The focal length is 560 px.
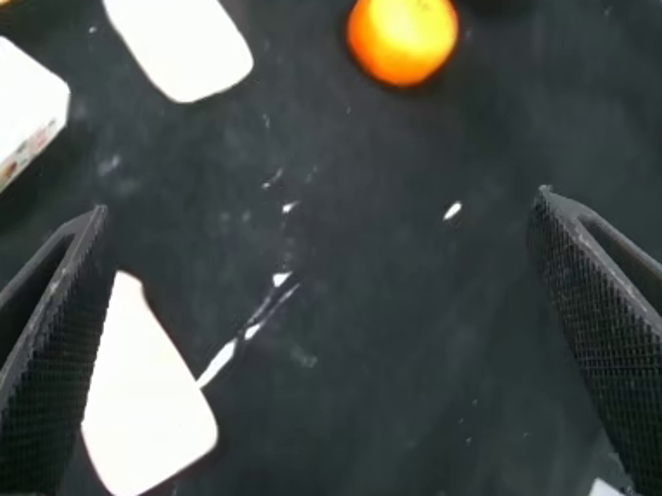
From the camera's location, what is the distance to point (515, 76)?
1.611 ft

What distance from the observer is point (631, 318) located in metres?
0.091

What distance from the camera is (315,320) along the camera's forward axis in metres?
0.318

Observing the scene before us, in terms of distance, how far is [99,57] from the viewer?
0.304 m

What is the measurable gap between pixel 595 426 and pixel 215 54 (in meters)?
0.355

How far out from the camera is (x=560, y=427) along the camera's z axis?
38.8 cm

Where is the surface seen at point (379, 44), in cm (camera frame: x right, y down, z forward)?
(3.1, -13.6, 37.5)

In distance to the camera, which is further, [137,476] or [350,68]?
[350,68]

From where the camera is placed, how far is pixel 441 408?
34.3cm

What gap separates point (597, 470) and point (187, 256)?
31.0 cm

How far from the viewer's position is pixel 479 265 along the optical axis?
15.60 inches

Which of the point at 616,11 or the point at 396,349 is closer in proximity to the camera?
the point at 396,349

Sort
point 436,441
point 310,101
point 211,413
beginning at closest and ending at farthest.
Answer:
point 211,413
point 436,441
point 310,101

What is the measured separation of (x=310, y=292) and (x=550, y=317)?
0.632 ft

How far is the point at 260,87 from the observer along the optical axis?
0.354 metres

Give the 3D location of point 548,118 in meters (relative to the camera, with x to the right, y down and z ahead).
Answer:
(0.184, -0.111, 0.494)

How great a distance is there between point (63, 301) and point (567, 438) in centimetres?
37.9

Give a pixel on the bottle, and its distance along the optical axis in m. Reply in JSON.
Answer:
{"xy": [146, 391], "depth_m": 0.254}
